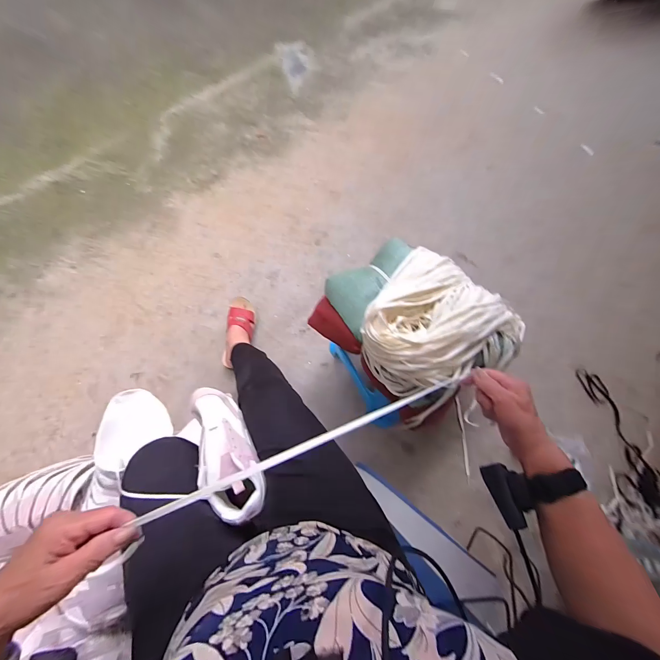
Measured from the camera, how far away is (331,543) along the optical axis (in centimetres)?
37.6

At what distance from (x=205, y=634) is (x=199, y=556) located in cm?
22.8

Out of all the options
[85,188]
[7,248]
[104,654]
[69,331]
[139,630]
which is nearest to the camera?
[139,630]

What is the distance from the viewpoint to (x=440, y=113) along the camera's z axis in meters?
1.417

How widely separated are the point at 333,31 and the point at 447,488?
2424 millimetres

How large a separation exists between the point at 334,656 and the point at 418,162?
1.567 metres

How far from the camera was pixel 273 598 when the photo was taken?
11.07 inches

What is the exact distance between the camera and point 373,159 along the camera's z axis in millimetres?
1323

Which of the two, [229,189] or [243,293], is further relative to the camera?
[229,189]

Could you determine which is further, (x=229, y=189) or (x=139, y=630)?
(x=229, y=189)

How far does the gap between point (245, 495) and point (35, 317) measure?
1055 millimetres

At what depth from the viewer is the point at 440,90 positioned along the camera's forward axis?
1.475 meters

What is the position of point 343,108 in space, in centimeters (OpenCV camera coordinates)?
(6.6, -108.2, 142.8)

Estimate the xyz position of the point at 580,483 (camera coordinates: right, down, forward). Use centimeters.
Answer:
(28.0, 17.2, 32.8)

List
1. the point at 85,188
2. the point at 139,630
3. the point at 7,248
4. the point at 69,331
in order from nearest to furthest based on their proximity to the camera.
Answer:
the point at 139,630 → the point at 69,331 → the point at 7,248 → the point at 85,188

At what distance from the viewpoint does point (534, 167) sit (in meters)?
1.218

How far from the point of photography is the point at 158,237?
1136 mm

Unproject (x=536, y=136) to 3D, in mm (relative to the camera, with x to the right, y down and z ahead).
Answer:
(904, -847, 1285)

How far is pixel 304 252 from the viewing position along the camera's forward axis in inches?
43.41

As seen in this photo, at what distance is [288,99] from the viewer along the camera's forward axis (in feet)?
4.777

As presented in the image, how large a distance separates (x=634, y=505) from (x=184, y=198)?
1770 mm

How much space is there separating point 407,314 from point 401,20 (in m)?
2.200

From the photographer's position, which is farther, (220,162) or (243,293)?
(220,162)
